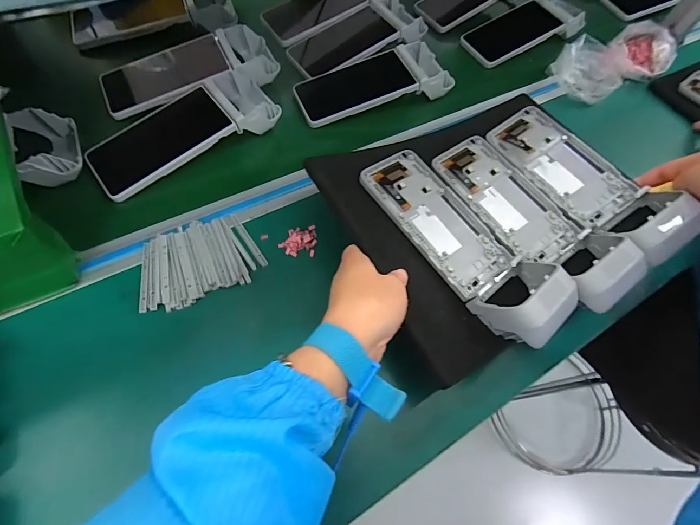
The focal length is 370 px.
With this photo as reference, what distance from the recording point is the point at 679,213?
365 mm

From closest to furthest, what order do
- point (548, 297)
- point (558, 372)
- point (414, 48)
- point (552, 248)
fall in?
point (548, 297)
point (552, 248)
point (414, 48)
point (558, 372)

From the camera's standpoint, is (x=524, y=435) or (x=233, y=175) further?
(x=524, y=435)

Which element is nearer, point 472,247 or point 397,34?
point 472,247

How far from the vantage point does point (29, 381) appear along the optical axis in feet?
1.07

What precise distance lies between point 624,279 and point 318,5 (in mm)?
750

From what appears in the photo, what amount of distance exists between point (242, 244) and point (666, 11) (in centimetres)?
87.2

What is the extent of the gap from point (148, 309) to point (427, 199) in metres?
0.30

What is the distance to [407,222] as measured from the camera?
36.5 cm

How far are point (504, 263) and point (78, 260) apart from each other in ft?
1.40

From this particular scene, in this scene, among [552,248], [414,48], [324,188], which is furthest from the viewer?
[414,48]

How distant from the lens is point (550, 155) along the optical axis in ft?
1.48

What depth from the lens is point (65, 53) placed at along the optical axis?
0.63 metres

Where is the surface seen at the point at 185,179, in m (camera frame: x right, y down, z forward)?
(-0.204, -0.103, 0.450)

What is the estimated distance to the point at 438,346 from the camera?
32.5 cm

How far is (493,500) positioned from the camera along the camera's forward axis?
3.572 feet

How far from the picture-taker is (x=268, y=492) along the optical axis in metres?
0.19

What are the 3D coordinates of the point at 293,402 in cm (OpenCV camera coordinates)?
(-3.1, 7.5, 20.5)

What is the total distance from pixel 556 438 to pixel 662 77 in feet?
3.24

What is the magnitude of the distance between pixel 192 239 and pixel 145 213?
0.344 feet

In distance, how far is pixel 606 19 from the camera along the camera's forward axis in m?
0.77

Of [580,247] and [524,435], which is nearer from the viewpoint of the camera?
[580,247]

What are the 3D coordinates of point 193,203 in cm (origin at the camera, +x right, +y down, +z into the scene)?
(-20.2, -7.6, 47.1)
